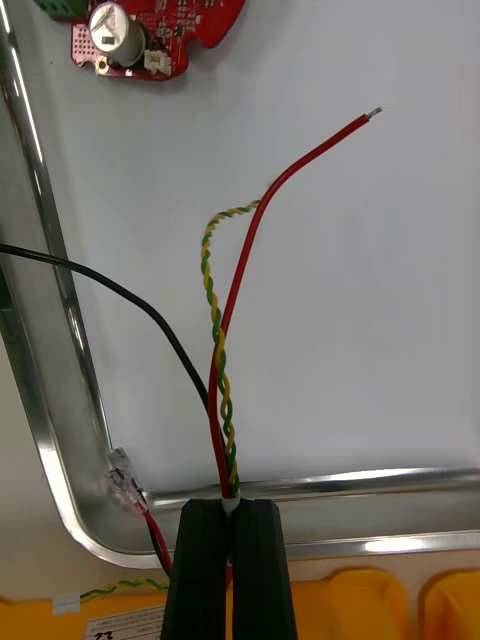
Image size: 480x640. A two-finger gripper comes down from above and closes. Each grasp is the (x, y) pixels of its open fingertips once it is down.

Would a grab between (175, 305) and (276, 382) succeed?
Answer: Yes

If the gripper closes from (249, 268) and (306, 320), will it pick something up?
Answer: No

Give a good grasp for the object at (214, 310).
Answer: [[189, 333], [254, 341]]

